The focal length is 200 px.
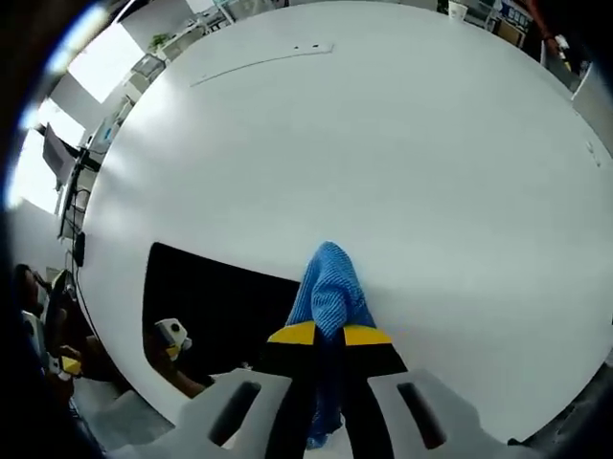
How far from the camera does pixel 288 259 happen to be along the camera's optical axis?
0.14m

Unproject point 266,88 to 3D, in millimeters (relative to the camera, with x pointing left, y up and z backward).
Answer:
(65, 186, -206)

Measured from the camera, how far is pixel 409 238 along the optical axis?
13.3cm

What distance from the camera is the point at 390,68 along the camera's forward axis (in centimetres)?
18.6

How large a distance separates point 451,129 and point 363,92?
0.333 ft

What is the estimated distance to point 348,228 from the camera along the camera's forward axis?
0.466ft

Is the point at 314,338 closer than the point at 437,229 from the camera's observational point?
Yes

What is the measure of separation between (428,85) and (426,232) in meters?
0.19

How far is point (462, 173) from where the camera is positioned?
137mm

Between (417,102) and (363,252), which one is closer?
(363,252)

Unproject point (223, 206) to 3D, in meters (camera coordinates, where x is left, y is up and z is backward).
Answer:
(0.084, 0.024, -0.166)

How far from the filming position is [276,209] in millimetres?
156

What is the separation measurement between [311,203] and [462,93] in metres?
0.25

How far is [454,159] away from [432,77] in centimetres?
14.5

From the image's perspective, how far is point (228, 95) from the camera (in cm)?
22.0

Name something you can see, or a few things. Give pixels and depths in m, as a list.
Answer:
- blue cleaning cloth [329, 283]: 0.105 m

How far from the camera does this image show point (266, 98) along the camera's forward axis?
0.20 meters

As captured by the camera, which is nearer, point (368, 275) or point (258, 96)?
point (368, 275)
